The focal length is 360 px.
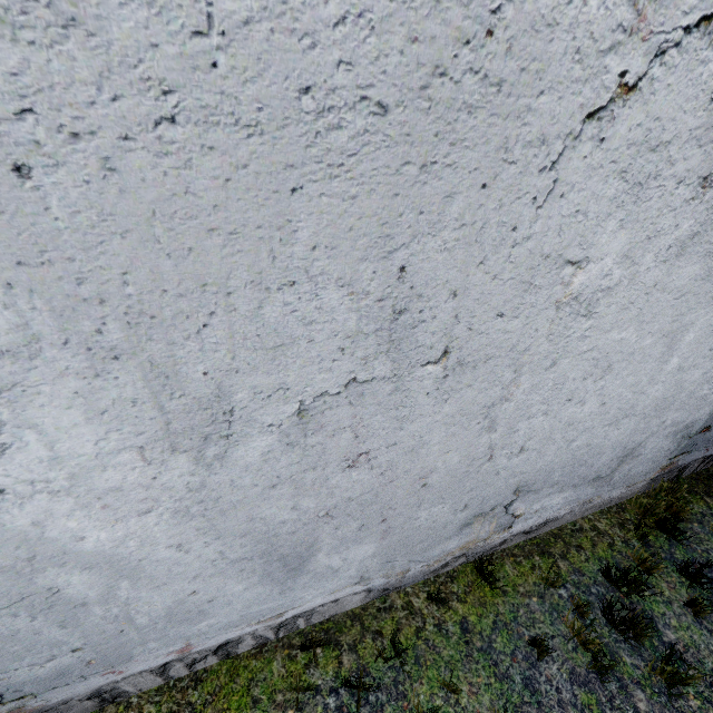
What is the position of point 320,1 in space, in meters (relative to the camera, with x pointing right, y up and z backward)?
(-0.11, 1.10, -1.10)

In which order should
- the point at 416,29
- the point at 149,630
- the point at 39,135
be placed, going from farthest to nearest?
the point at 149,630 > the point at 416,29 > the point at 39,135

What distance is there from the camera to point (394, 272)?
5.76 ft

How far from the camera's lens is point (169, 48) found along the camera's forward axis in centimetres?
105

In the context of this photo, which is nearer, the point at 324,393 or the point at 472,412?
the point at 324,393

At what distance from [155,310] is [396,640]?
4374 mm

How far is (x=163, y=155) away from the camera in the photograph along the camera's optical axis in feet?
3.90

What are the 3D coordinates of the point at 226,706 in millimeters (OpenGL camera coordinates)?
(-1268, -3423, -3482)

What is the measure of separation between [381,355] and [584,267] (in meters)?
1.38

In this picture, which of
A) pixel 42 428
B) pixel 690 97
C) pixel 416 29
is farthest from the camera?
pixel 690 97

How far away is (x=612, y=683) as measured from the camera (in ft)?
12.3

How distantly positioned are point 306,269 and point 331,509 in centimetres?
200

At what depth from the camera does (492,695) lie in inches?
143

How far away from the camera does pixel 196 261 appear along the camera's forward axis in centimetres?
141

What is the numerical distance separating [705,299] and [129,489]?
4.38 metres

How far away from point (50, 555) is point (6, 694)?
1.84 meters

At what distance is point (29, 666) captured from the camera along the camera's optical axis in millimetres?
2623

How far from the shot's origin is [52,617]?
2389 millimetres

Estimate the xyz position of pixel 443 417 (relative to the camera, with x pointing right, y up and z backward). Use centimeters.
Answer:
(64, -44, -260)

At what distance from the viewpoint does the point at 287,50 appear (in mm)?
1144

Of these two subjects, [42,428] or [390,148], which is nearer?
[390,148]

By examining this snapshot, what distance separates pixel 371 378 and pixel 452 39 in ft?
5.06

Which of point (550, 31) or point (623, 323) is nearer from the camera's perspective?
point (550, 31)
